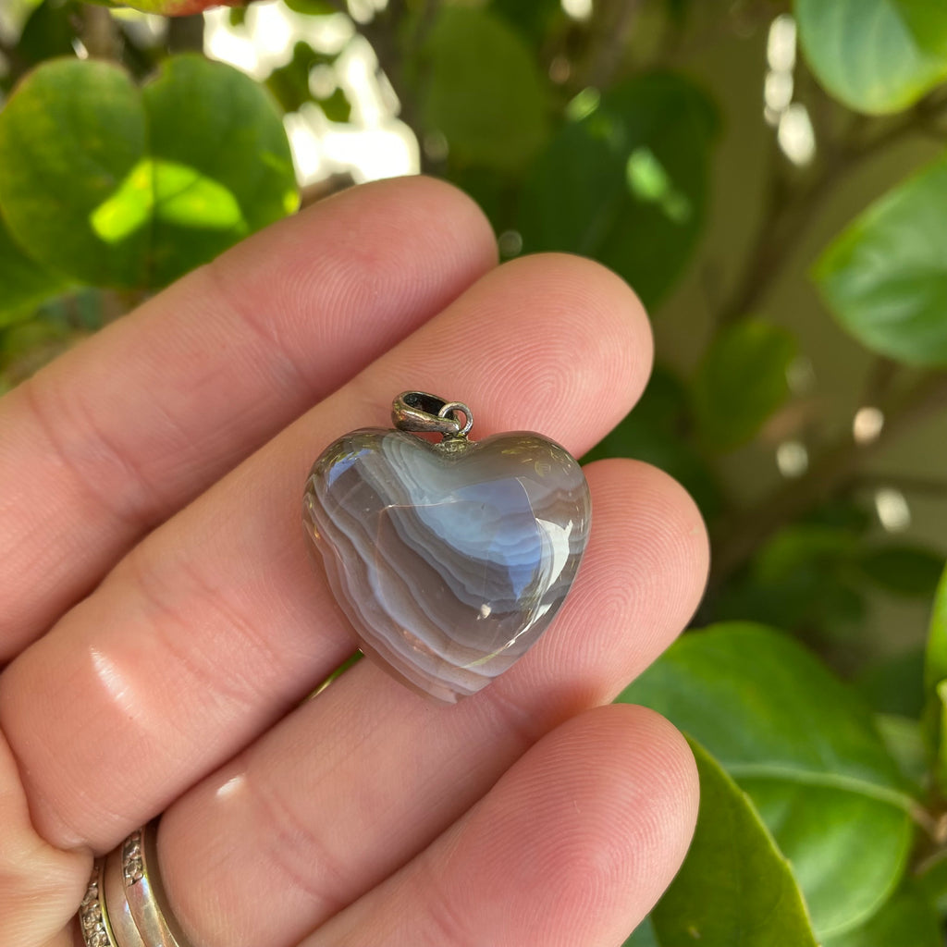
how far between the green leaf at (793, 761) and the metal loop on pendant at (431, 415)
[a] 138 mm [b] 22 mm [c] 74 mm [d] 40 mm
d
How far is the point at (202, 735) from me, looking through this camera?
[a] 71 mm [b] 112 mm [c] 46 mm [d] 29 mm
b
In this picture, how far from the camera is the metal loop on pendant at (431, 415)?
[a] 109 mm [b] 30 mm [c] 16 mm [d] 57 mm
a
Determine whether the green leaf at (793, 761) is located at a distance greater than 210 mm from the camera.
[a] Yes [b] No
b
